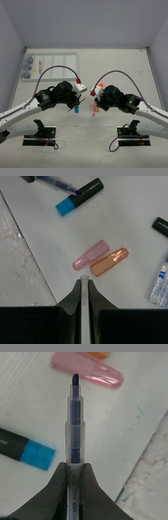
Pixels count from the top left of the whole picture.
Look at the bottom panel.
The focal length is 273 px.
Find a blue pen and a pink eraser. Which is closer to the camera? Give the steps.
Blue pen: at (75, 422), depth ≈ 13.2 cm
Pink eraser: at (88, 374), depth ≈ 30.2 cm
Comparison: 13.2 < 30.2
Closer: blue pen
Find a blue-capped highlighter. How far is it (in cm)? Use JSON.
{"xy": [4, 451], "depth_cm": 29.1}
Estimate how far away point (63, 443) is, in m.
0.314
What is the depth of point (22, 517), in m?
0.077
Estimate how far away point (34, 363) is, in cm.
30.3
